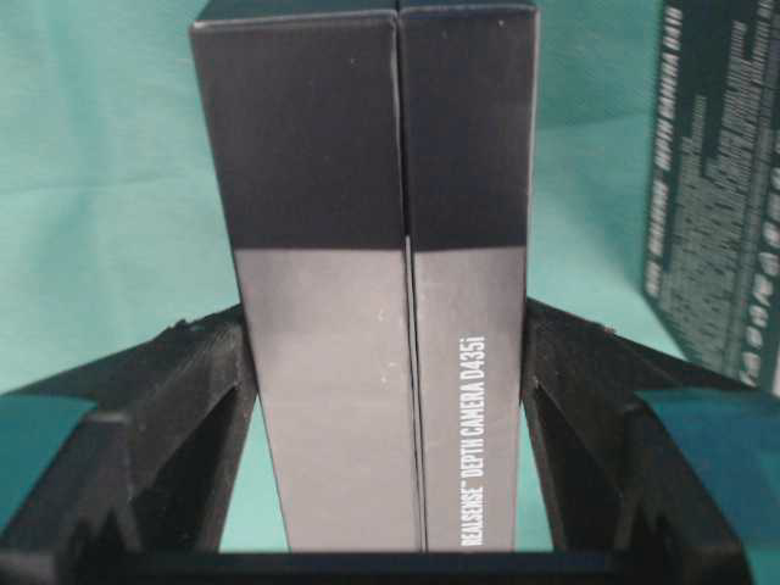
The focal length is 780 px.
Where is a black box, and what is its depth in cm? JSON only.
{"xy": [299, 84], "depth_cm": 12.0}
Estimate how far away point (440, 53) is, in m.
0.12
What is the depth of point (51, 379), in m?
0.12
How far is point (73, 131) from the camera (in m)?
0.24
